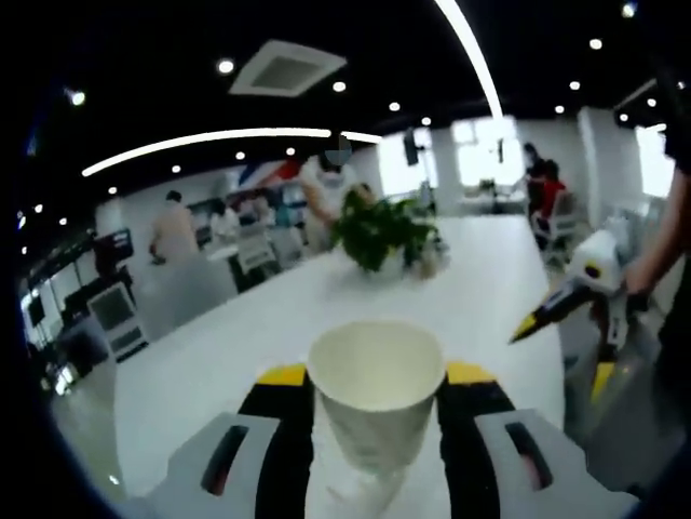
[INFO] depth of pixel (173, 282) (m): 0.880
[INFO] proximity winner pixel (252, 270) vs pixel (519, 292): pixel (519, 292)
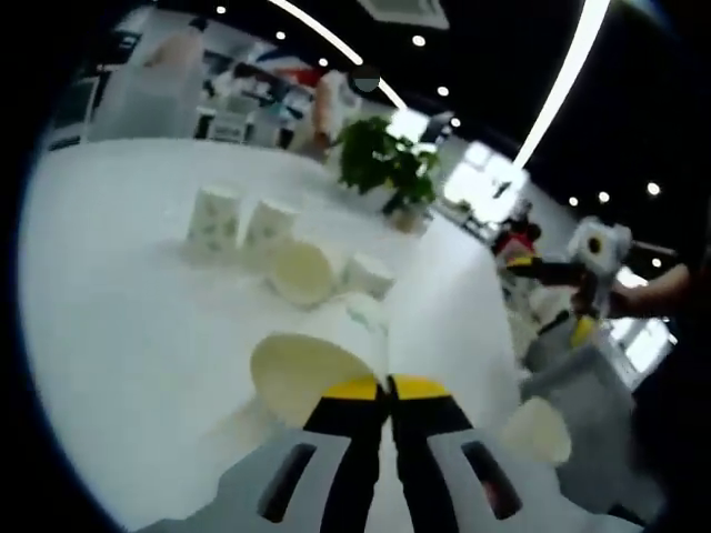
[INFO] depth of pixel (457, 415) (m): 0.070
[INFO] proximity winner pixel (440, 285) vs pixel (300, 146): pixel (440, 285)
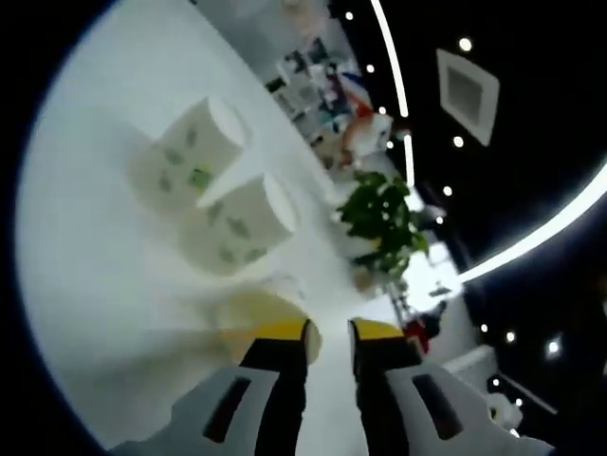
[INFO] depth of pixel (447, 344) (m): 4.037
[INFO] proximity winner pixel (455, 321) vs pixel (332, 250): pixel (332, 250)
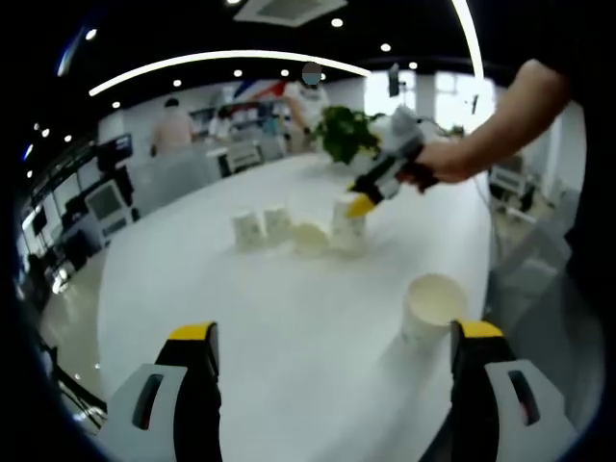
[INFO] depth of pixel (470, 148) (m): 0.236
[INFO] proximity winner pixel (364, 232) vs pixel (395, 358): pixel (395, 358)
